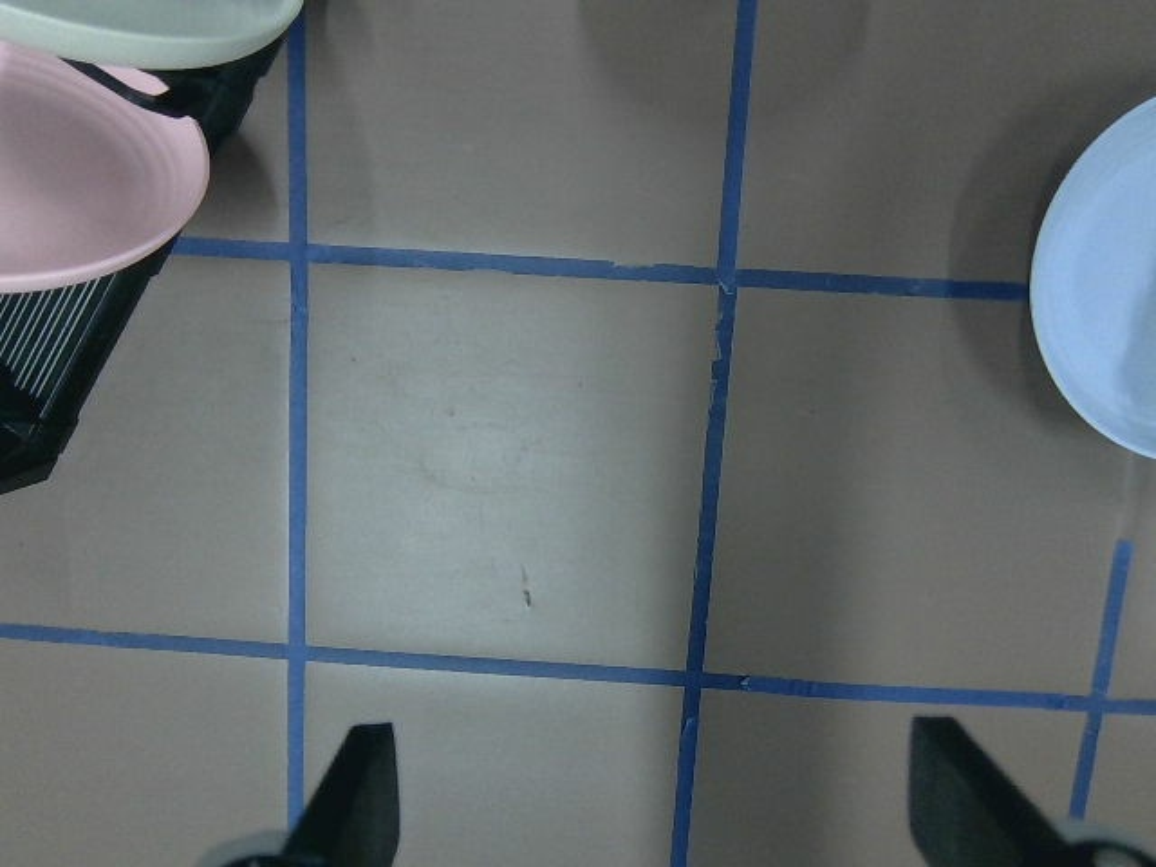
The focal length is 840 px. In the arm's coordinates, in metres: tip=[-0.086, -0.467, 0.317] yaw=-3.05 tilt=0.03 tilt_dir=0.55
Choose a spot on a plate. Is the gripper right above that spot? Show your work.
Plate: pixel (1093, 262)
Going straight down, the gripper lands at: (622, 464)
Error right in the image ≈ 0.259 m
Error up in the image ≈ 0.108 m
Image right, in the arm's axes = (cos(yaw), sin(yaw)) = (cos(-3.05), sin(-3.05)) = (-0.996, -0.091)
Image up, in the arm's axes = (-sin(yaw), cos(yaw)) = (0.091, -0.996)
Move = error right × image right + error up × image up = 0.259 × (-0.996, -0.091) + 0.108 × (0.091, -0.996) = (-0.248, -0.131) m
Target = tip + move = (-0.086, -0.467) + (-0.248, -0.131) = (-0.334, -0.598) m
Length of the move = √((-0.248)² + (-0.131)²) = 0.280 m
Lined up (within 0.02 m)? 0.280 ≥ 0.02, so no
